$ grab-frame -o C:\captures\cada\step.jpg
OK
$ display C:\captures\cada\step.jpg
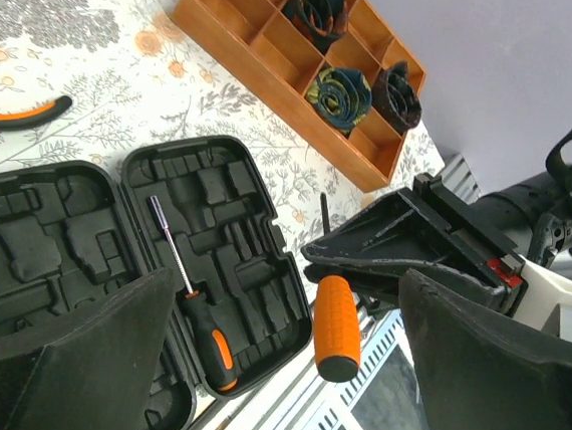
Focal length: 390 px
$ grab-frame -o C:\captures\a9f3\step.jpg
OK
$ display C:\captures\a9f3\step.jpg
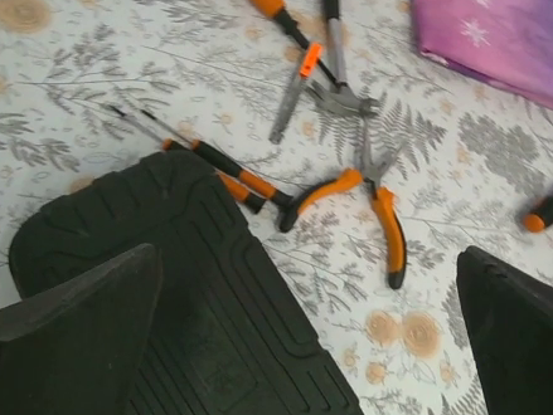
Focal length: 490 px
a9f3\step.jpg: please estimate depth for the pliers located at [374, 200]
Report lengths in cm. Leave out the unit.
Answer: 44.7
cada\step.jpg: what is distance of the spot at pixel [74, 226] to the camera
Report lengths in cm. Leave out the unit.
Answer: 32.9
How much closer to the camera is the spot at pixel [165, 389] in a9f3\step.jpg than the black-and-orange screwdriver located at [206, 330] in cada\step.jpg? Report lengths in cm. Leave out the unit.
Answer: 7.7
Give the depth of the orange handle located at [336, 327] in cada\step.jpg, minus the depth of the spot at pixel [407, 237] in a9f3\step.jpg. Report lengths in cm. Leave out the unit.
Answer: -25.0
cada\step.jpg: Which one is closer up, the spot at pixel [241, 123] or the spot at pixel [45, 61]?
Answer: spot at pixel [45, 61]
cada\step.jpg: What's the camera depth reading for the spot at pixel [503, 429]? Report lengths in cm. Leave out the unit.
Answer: 7.5
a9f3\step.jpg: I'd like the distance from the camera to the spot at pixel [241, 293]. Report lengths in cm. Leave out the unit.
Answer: 32.0
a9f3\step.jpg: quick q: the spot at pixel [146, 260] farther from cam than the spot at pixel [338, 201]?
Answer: no
